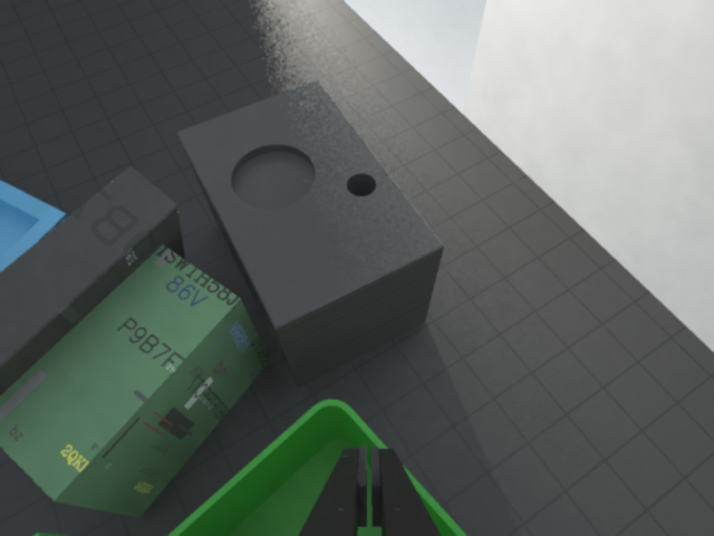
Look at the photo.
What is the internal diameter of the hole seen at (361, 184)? 1 centimetre.
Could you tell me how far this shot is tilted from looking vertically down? 30 deg.
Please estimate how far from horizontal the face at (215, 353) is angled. 90 deg.
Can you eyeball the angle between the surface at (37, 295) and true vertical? 70 deg.
